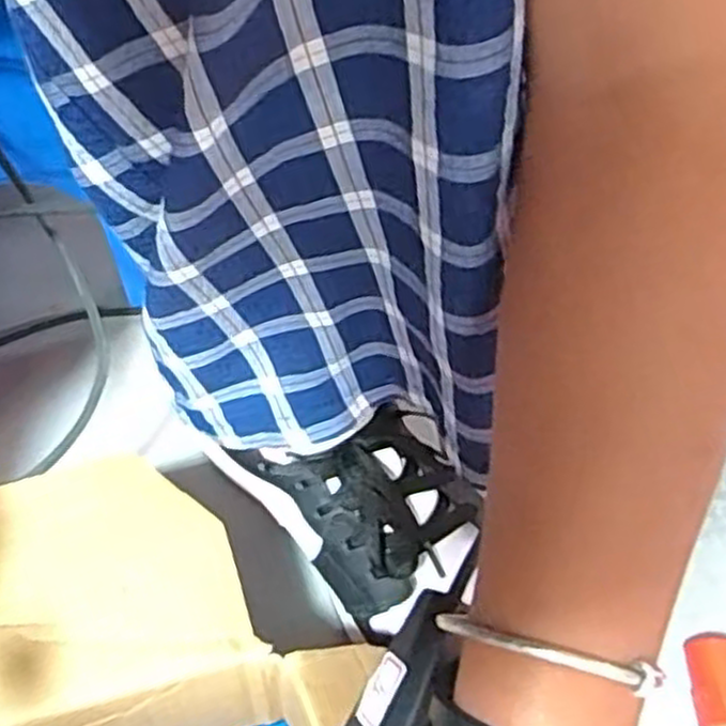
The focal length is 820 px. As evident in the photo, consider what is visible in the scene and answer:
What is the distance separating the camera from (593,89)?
0.650ft

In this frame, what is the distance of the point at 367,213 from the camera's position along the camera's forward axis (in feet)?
0.877

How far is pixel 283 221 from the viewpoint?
0.879 ft

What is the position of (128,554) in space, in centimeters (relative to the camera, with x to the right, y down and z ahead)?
(-9.7, 7.9, 32.9)

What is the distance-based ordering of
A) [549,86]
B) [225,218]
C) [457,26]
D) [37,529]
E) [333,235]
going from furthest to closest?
[37,529], [333,235], [225,218], [549,86], [457,26]

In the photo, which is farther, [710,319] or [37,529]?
[37,529]

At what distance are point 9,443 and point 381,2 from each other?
1.228 feet

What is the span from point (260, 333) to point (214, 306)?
0.099ft

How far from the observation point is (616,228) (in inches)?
7.92

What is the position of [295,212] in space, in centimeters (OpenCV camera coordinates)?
(-2.2, -4.9, 26.4)

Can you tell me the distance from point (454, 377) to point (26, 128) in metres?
0.277

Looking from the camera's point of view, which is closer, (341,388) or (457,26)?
(457,26)

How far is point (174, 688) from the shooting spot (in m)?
0.307

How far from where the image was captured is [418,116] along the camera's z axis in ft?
0.702

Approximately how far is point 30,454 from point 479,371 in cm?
31.0

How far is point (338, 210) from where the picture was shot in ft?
0.873

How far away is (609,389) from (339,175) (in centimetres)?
10.2

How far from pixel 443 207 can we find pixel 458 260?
1.7 cm

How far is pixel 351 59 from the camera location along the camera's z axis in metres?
0.213

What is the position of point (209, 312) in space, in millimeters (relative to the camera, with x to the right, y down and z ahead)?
(-57, -19, 299)

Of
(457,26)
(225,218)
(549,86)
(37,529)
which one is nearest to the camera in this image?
(457,26)

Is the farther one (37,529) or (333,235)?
(37,529)

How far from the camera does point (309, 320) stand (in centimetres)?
31.8
